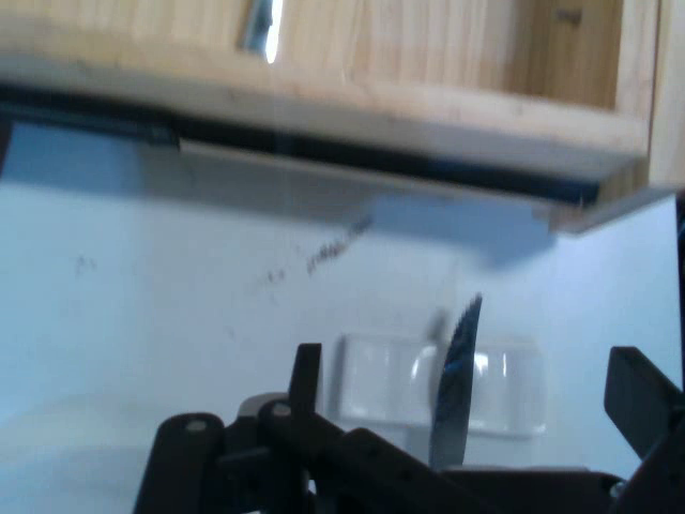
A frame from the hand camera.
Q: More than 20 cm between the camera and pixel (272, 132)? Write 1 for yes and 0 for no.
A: 1
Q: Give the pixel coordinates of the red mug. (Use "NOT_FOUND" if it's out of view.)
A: NOT_FOUND
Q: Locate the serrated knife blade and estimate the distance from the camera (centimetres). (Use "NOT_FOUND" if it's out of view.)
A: (457, 369), 31 cm
